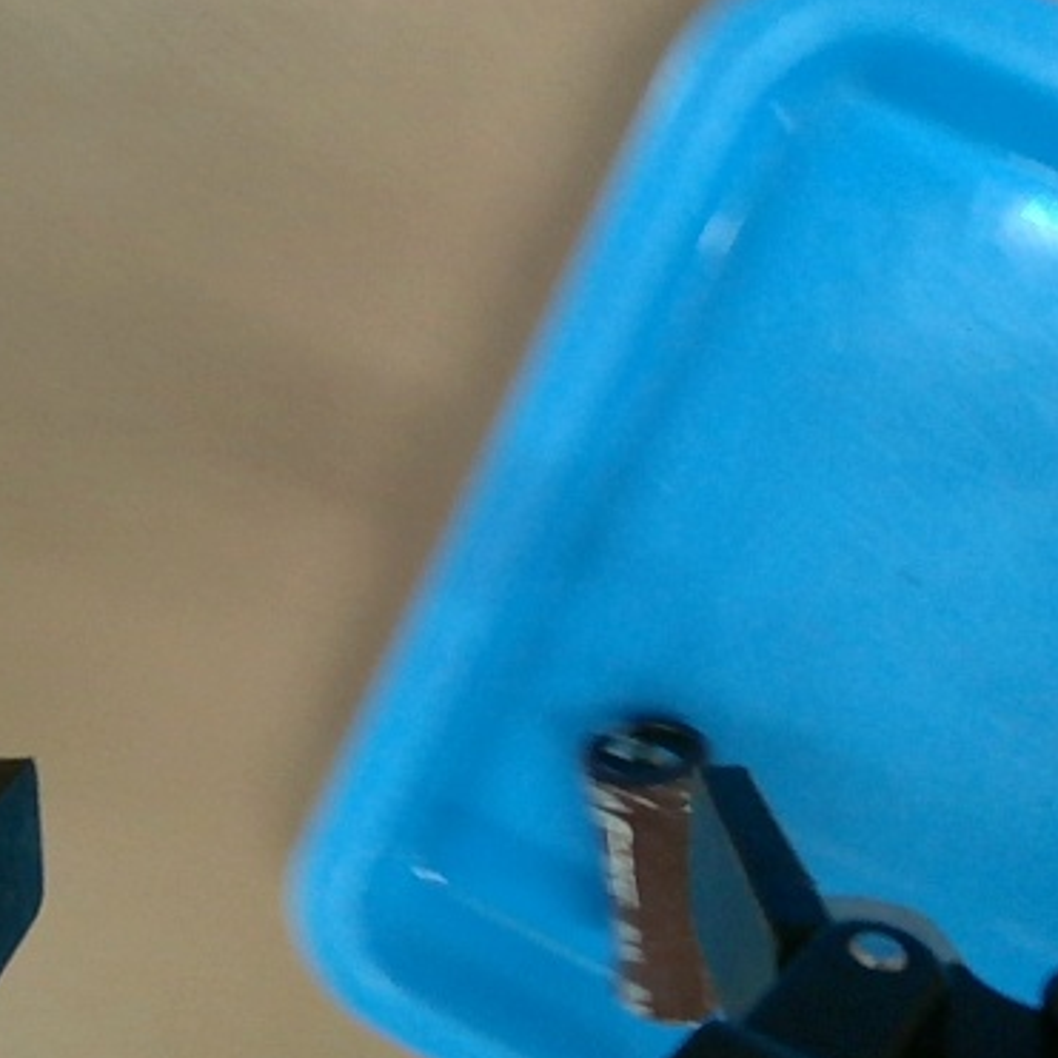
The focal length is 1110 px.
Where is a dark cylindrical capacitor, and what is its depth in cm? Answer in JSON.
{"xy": [643, 765], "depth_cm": 24.4}
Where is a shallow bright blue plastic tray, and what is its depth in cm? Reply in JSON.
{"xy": [911, 466], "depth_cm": 23.3}
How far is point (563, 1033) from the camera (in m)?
0.270
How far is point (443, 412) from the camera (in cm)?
25.6
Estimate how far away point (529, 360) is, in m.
0.249
